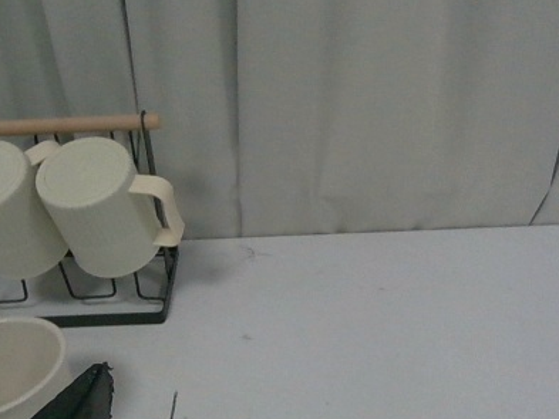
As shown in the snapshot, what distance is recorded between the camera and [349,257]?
2.018 feet

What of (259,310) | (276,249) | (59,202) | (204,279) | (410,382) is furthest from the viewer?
(276,249)

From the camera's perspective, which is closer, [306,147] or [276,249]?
[306,147]

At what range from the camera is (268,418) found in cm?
42.0

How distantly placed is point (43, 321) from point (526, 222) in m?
0.532

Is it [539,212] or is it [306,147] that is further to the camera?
[539,212]

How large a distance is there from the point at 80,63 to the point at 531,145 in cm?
45.6

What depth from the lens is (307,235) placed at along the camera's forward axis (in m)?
0.656

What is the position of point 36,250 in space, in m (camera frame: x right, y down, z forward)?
(-0.203, 0.035, 0.468)

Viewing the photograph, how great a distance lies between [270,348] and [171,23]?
30.2 centimetres

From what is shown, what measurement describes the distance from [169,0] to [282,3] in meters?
0.098

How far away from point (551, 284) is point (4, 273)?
0.515m

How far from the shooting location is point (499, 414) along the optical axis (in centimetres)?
42.0

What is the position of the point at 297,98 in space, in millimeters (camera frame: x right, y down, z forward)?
(18, -107, 557)

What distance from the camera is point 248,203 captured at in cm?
62.8

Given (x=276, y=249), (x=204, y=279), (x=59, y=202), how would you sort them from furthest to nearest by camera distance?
(x=276, y=249) > (x=204, y=279) > (x=59, y=202)

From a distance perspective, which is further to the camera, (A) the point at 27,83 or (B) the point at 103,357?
(A) the point at 27,83

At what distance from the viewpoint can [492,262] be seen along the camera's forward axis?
0.602 meters

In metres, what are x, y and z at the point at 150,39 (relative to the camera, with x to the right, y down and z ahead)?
(-0.116, -0.153, 0.515)

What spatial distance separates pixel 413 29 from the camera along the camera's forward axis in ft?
1.733

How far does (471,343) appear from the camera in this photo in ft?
1.607

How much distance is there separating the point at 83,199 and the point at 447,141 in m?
0.369

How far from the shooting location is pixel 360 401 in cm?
43.3
